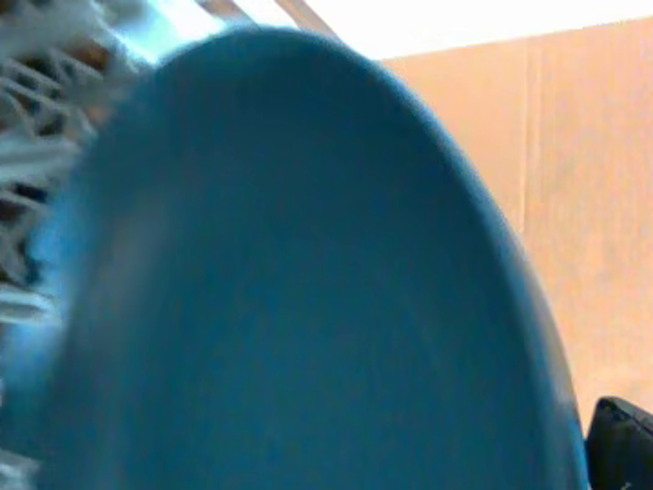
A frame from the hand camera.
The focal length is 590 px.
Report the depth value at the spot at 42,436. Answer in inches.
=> 8.1in.
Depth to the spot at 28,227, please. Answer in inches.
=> 10.5in.
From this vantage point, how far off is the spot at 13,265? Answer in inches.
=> 10.1in.
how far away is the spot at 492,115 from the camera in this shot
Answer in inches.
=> 22.9in.
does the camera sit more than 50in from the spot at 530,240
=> No.
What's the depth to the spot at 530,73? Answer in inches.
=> 22.4in.
